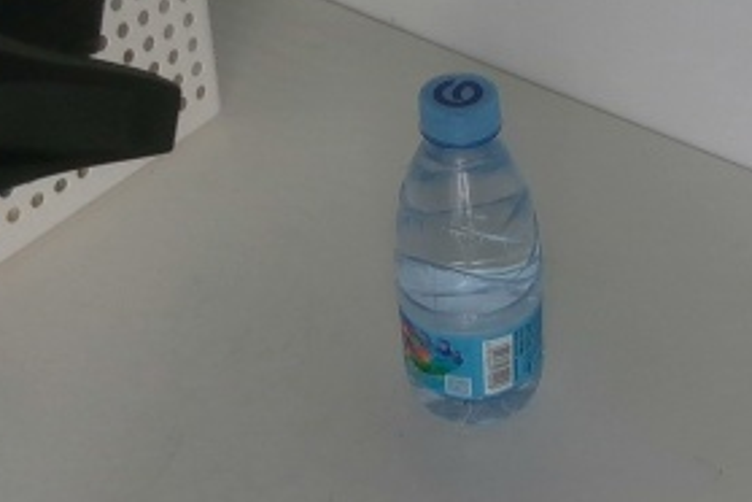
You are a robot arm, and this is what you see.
Prompt: If this photo were printed on thin paper and viewed from the printed side, on which side would the dustbin be: left or right?
Response: Left.

Prompt: Which half of the photo would a careless crop have to discard to lose the dustbin, right or left?
Response: Left.

Prompt: If the gripper ignored the item closer to the image's top edge, which of the bottle at pixel column 475, row 252 or the dustbin would it pick?
Response: The bottle.

